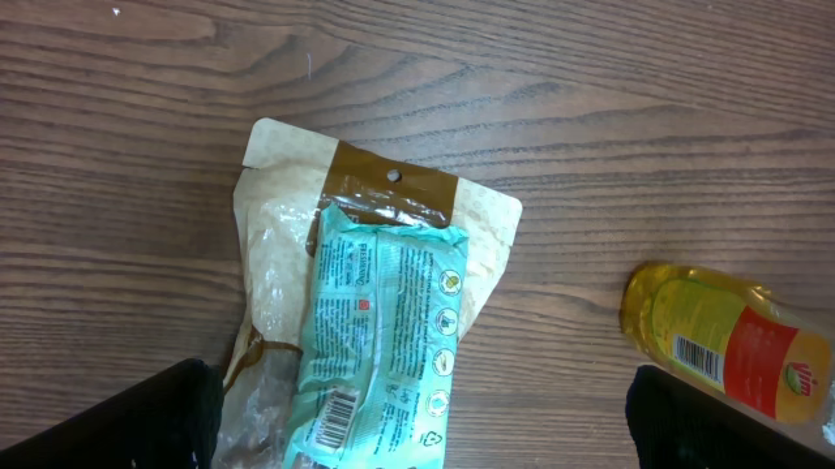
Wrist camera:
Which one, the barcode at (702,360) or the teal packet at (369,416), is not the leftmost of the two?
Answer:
the barcode
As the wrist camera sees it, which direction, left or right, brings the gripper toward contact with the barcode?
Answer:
right
